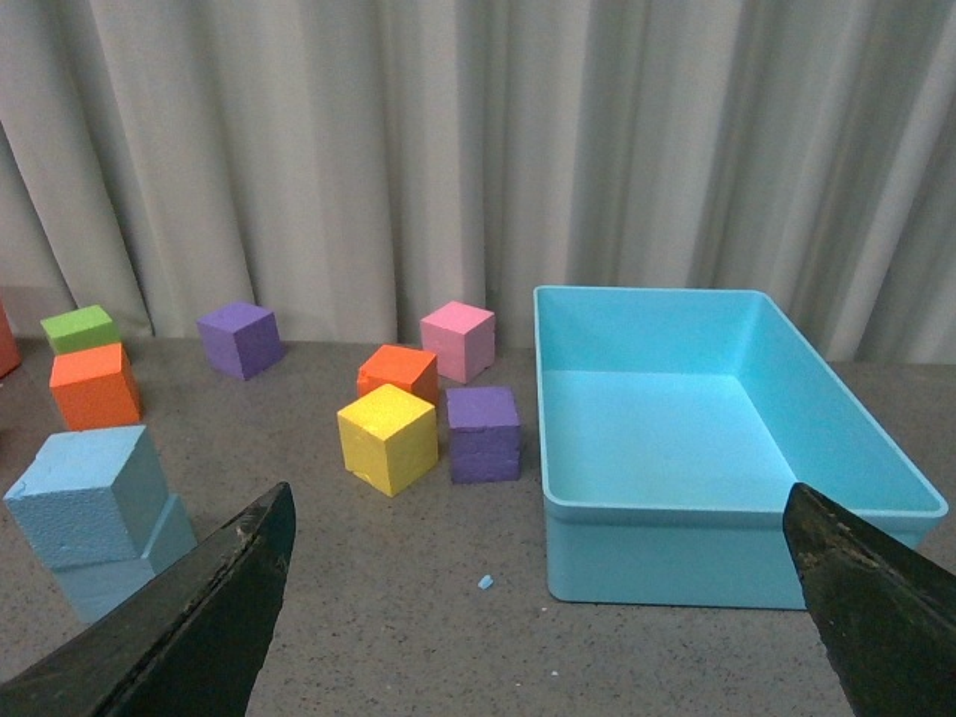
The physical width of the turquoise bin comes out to 27.9 cm.
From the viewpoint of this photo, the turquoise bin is 35.3 cm away.
